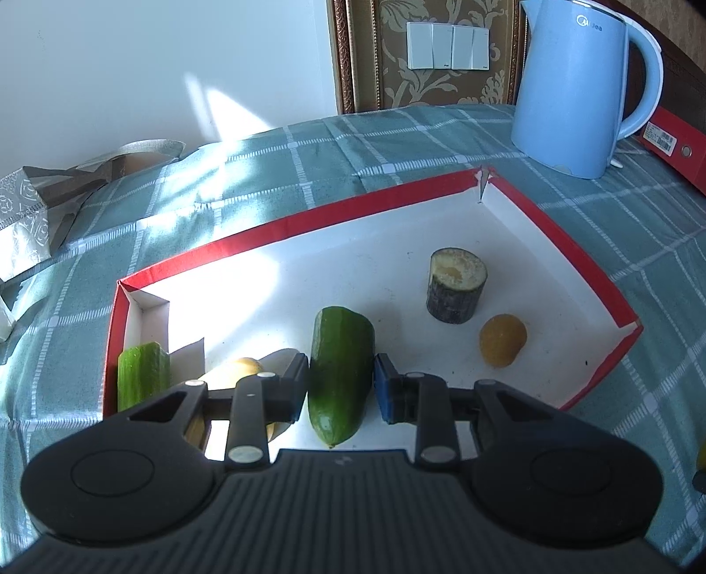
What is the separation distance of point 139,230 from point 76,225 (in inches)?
5.52

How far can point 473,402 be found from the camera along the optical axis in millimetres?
88

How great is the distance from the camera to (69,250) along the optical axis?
0.948 ft

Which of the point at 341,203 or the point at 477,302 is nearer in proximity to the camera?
the point at 477,302

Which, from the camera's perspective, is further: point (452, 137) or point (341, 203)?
point (452, 137)

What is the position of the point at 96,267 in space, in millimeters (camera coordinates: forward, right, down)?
(266, -250, -13)

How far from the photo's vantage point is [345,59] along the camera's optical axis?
43.2 cm

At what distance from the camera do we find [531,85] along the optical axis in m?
0.306

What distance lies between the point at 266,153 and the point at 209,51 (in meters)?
0.282

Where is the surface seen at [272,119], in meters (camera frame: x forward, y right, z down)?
(0.568, -0.134, -0.308)

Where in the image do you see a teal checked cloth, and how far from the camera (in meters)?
[308, 149], 0.379 meters

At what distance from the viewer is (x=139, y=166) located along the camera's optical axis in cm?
46.1

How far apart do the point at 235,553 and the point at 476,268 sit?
7.13 inches

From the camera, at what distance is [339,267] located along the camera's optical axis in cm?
23.3

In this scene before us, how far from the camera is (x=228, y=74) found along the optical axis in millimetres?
481

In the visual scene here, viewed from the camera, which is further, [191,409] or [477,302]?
[477,302]

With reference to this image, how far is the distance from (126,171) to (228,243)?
42.8cm

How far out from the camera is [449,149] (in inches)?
14.23
